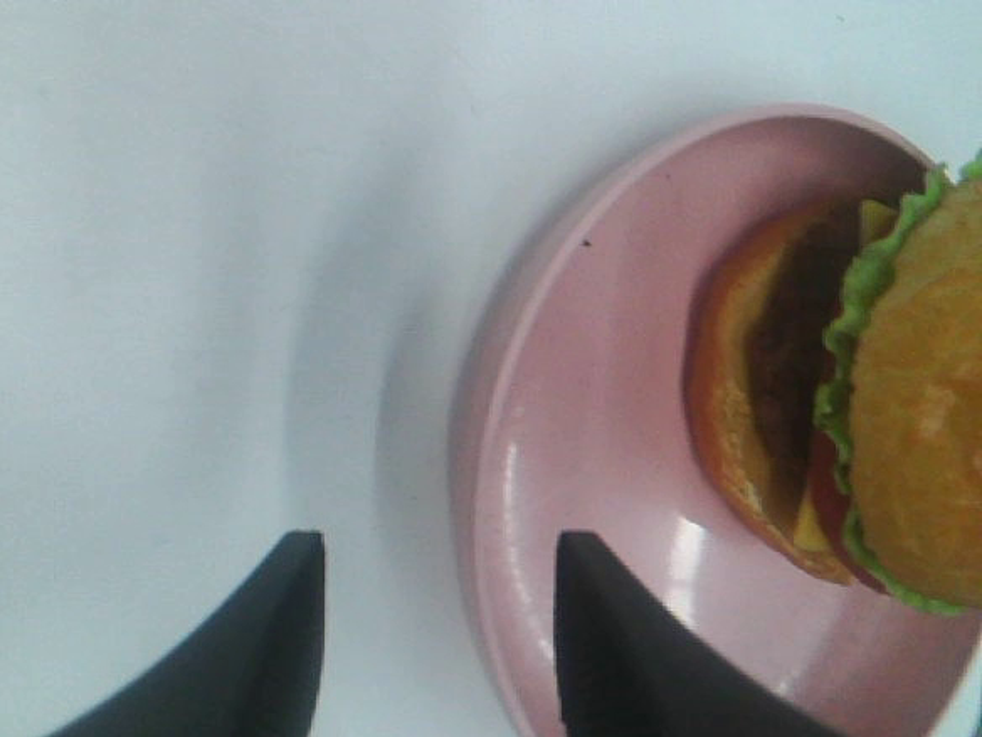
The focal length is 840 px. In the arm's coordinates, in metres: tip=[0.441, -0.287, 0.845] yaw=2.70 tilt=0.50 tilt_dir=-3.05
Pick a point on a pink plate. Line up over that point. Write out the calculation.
Pink plate: at (579, 421)
Going straight down, the gripper lands at: (278, 463)
Error right in the image ≈ 0.083 m
Error up in the image ≈ 0.005 m
Image right, in the arm's axes = (cos(yaw), sin(yaw)) = (cos(2.70), sin(2.70)) = (-0.904, 0.427)
Image up, in the arm's axes = (-sin(yaw), cos(yaw)) = (-0.427, -0.904)
Move = error right · image right + error up · image up = 0.083 · (-0.904, 0.427) + 0.005 · (-0.427, -0.904) = (-0.077, 0.031) m
Target = tip + move = (0.441, -0.287) + (-0.077, 0.031) = (0.364, -0.256) m
Distance to move = √((-0.077)² + 0.031²) = 0.083 m
Lined up before moving (within 0.02 m)? 0.083 ≥ 0.02, so no
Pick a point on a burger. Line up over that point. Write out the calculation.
Burger: at (890, 396)
Going straight down, the gripper lands at: (278, 463)
Error right in the image ≈ 0.114 m
Error up in the image ≈ 0.019 m
Image right, in the arm's axes = (cos(yaw), sin(yaw)) = (cos(2.70), sin(2.70)) = (-0.904, 0.427)
Image up, in the arm's axes = (-sin(yaw), cos(yaw)) = (-0.427, -0.904)
Move = error right · image right + error up · image up = 0.114 · (-0.904, 0.427) + 0.019 · (-0.427, -0.904) = (-0.111, 0.032) m
Target = tip + move = (0.441, -0.287) + (-0.111, 0.032) = (0.330, -0.255) m
Distance to move = √((-0.111)² + 0.032²) = 0.116 m
Lined up before moving (within 0.02 m)? 0.116 ≥ 0.02, so no
